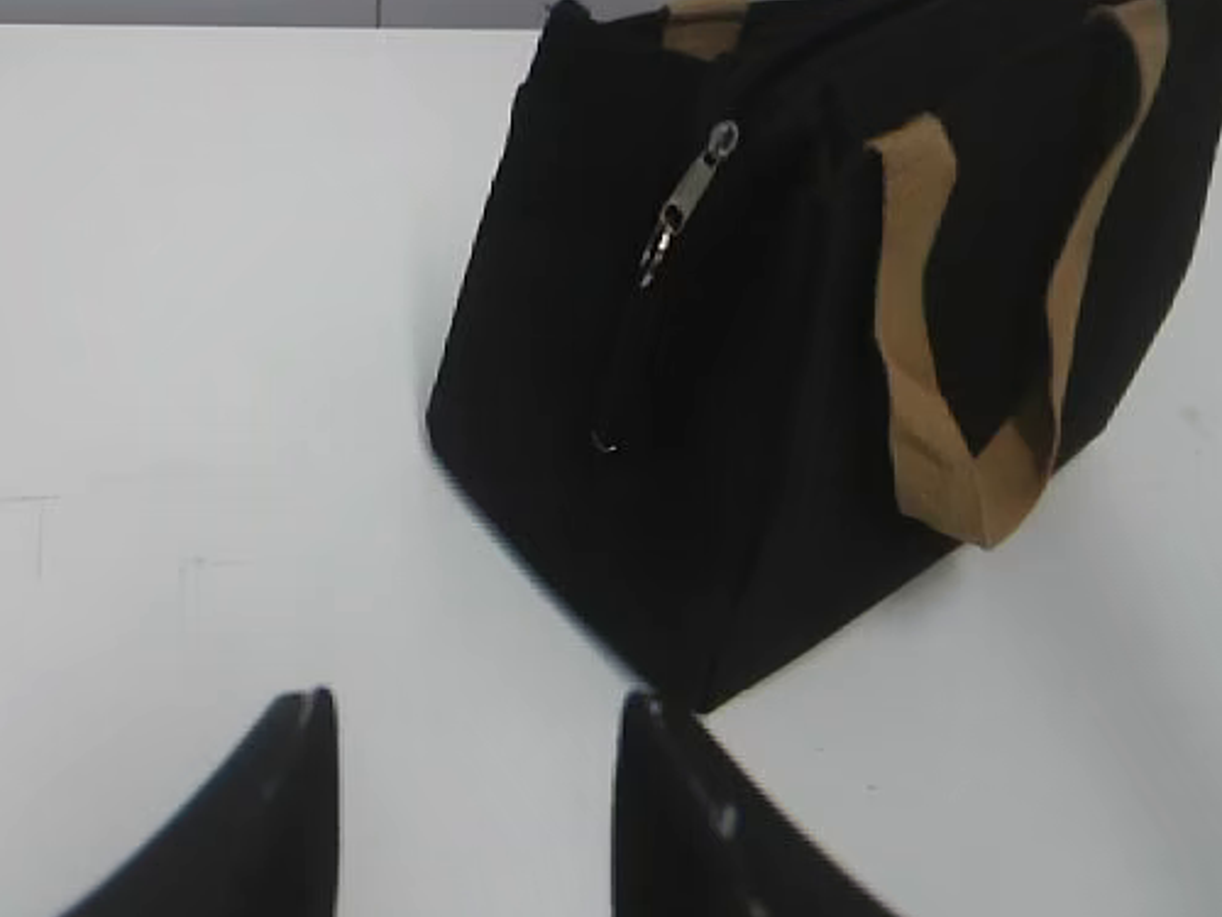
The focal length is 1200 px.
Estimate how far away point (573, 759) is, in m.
0.393
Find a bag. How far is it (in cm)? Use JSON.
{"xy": [900, 287], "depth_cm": 31.9}
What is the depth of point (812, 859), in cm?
8.7
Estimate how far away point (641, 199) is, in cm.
32.7
